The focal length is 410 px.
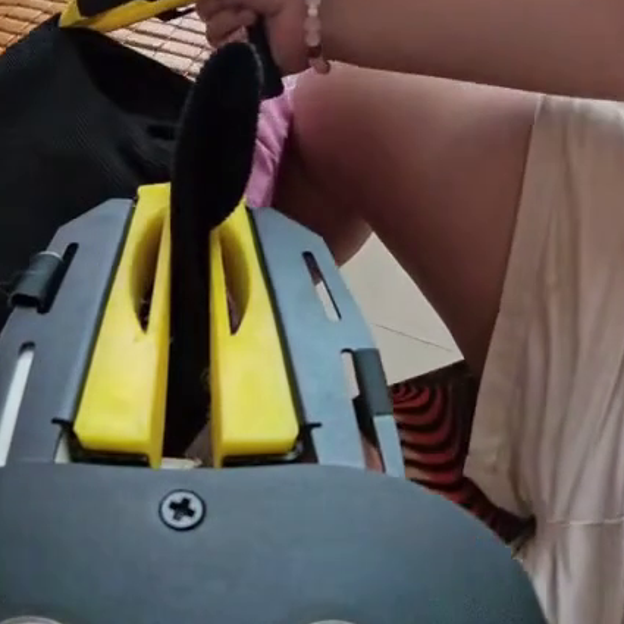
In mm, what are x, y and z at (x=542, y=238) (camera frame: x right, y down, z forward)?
(146, -36, 245)

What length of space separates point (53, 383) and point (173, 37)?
1.388ft

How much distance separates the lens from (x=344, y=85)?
34.3 centimetres

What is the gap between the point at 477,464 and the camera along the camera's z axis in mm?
275

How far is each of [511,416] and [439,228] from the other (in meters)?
0.140

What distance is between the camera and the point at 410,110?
0.301 meters

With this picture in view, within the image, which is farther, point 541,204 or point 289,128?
point 289,128

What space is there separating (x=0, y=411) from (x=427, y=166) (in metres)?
0.306

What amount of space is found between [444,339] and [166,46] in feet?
2.868

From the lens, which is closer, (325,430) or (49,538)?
(49,538)

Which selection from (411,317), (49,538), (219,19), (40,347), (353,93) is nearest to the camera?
(49,538)

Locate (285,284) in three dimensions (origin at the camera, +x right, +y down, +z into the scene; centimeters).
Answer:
(-0.6, -0.6, 9.2)

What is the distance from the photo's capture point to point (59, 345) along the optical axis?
68 millimetres

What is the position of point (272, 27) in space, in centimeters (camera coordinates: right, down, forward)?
(-1.7, -18.0, 22.3)

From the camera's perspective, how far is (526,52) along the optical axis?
19.2 centimetres

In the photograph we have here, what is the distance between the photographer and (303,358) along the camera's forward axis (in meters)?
0.081

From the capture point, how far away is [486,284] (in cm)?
28.2

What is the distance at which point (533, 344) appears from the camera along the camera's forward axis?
0.253m

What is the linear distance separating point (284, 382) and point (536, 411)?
0.234 m

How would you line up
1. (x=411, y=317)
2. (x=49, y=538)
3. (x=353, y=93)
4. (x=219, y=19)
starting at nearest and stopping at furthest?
1. (x=49, y=538)
2. (x=219, y=19)
3. (x=353, y=93)
4. (x=411, y=317)

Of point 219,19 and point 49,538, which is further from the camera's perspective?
point 219,19

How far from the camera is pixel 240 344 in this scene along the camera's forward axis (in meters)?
0.080

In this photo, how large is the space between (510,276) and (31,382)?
0.268 metres
